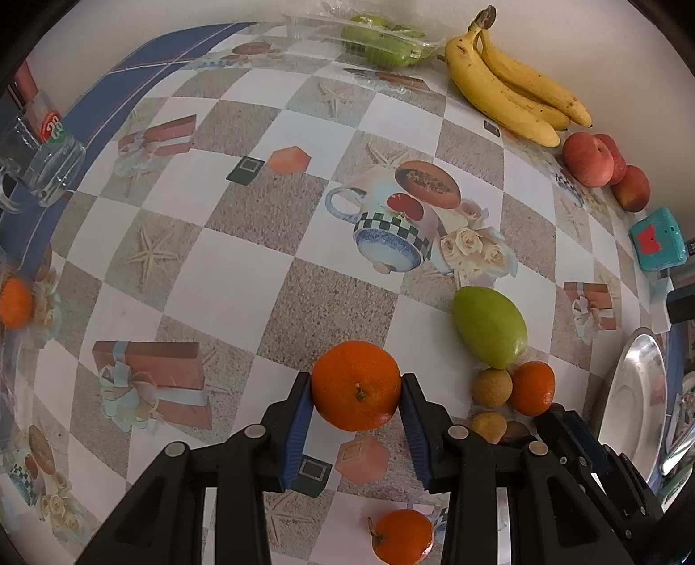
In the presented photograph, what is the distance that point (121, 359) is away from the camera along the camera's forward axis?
0.127m

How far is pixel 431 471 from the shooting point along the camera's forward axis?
0.190 feet

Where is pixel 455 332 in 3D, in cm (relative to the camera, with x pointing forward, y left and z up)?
(16.0, -6.7, -3.0)

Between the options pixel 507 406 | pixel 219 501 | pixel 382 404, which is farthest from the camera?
pixel 507 406

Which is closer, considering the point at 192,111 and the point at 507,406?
the point at 507,406

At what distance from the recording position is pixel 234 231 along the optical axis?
16.2cm

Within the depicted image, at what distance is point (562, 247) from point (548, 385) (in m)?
0.140

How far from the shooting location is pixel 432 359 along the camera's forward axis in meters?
0.153

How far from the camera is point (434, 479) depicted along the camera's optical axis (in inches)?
2.18

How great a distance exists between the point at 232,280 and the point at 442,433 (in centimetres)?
13.5

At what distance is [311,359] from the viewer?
0.474ft

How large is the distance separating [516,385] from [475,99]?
279mm

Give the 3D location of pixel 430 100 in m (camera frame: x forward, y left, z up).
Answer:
(0.226, -0.081, 0.187)

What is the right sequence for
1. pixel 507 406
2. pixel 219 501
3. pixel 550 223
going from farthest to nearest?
pixel 550 223 → pixel 507 406 → pixel 219 501

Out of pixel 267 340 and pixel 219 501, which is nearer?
pixel 219 501

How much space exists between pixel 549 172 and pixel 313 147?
0.821 feet

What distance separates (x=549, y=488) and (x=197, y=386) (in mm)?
165

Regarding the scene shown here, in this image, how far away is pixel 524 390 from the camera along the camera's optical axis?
0.131m

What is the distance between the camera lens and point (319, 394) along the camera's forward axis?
0.100 meters

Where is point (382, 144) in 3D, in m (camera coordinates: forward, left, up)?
(0.196, -0.027, 0.110)

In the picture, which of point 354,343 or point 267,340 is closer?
point 354,343

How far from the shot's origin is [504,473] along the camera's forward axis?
0.053 metres
